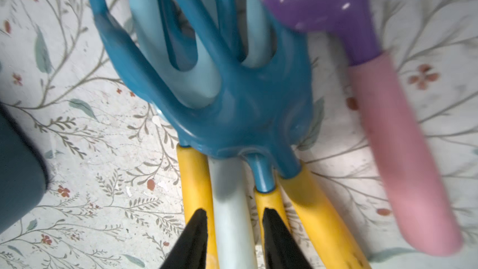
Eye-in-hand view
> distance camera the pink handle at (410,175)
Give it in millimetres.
95 millimetres
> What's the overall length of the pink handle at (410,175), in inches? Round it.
4 inches
